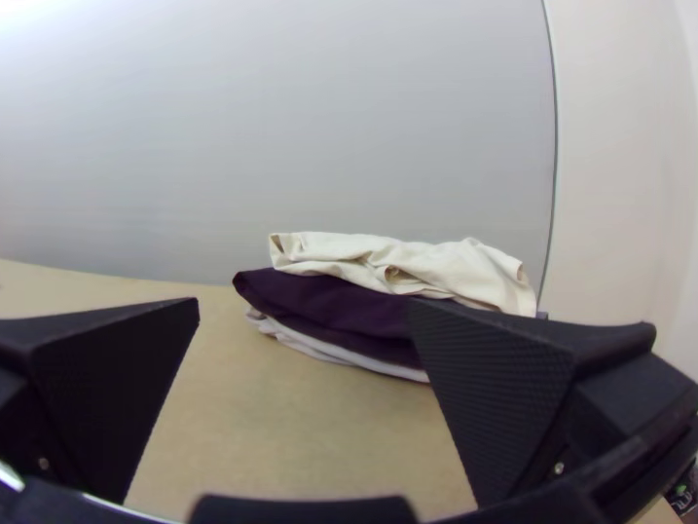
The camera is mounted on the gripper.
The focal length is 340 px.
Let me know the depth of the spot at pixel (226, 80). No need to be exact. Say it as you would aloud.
Fifty-seven centimetres.
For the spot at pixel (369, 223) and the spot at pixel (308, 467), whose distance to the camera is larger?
The spot at pixel (369, 223).
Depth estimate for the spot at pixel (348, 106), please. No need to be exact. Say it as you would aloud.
Sixty-one centimetres.
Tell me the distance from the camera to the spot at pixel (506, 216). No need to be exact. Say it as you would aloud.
Seventy-one centimetres.
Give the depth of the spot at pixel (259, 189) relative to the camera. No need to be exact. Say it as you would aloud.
Sixty-four centimetres.
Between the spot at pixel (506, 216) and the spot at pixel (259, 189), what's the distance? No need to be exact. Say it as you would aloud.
Fifty-five centimetres.
